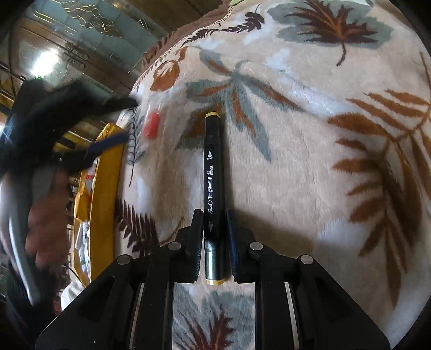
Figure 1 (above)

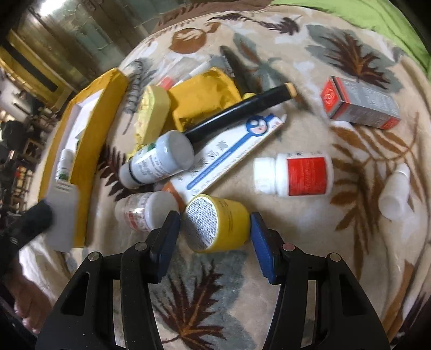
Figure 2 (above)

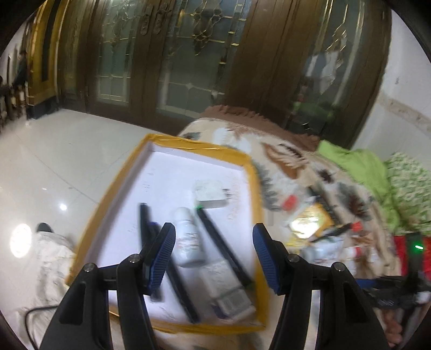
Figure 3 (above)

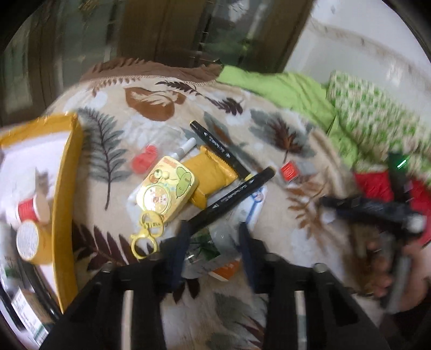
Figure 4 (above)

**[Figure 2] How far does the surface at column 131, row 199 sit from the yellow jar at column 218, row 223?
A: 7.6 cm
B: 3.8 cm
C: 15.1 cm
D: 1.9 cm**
A

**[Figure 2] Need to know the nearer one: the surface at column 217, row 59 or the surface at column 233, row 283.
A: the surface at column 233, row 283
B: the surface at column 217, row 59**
A

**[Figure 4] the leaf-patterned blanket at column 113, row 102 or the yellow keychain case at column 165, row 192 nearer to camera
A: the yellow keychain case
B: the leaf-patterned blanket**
A

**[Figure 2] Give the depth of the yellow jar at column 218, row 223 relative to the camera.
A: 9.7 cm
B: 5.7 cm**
A

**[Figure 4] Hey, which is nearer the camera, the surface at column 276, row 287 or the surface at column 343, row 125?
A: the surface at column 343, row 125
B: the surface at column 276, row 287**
B

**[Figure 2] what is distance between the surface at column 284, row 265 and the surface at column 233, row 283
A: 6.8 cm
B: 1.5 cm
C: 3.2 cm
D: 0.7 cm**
A

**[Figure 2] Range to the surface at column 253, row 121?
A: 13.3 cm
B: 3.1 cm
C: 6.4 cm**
A

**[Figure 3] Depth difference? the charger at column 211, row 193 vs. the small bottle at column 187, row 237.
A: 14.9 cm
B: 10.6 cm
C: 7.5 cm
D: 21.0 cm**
C

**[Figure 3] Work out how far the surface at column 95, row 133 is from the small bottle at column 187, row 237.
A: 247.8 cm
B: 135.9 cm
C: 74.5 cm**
B

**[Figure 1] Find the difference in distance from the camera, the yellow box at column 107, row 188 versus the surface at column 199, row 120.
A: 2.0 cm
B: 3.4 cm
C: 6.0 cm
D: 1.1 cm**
C

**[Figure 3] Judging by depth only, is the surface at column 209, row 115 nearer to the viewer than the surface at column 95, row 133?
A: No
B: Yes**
B

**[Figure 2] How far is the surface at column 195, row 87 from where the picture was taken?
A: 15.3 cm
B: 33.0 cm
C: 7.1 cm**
A

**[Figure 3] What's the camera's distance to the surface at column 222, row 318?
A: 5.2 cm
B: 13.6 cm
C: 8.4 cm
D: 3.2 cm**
B

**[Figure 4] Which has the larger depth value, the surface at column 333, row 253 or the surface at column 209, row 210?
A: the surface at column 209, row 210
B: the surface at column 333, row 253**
B

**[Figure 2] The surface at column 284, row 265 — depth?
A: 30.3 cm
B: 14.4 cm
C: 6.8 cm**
C

